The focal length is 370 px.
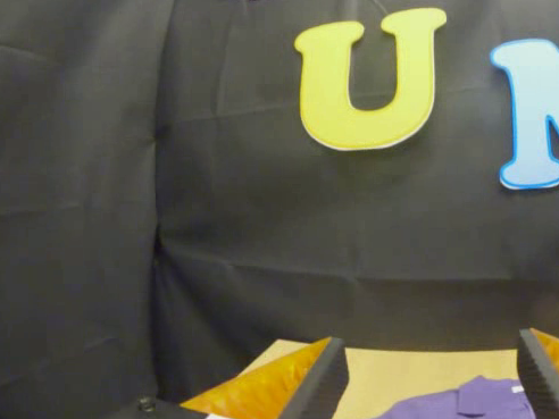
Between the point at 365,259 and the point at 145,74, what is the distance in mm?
914

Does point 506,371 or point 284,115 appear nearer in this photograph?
point 506,371

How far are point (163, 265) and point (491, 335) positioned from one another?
2.965ft

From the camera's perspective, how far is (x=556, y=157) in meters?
0.494

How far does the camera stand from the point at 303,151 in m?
0.784

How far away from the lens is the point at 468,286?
1.976 feet

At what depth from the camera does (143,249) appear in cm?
104.6

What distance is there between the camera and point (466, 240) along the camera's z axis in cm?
59.9

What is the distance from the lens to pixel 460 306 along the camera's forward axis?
614 millimetres

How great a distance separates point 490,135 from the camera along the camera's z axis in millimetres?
562

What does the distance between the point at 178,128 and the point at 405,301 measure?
2.604 ft

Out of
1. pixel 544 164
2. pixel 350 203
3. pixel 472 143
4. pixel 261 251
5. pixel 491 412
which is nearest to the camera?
pixel 491 412

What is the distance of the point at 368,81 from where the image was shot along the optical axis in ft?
2.305

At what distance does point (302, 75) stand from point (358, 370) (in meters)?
0.723

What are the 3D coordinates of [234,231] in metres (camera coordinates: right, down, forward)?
(-0.114, 0.060, 0.900)

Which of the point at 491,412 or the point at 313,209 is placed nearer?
the point at 491,412

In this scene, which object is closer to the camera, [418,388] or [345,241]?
[418,388]

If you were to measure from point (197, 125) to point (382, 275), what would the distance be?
2.156 feet

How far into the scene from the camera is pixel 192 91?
997 mm

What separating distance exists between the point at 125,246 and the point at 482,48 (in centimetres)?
105.7

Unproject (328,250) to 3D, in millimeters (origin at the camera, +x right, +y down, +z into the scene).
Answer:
(101, 97, 760)

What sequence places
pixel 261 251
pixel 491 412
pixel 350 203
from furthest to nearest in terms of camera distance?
pixel 261 251
pixel 350 203
pixel 491 412

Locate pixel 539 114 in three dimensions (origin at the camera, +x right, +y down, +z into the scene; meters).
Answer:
(0.451, -0.194, 0.501)
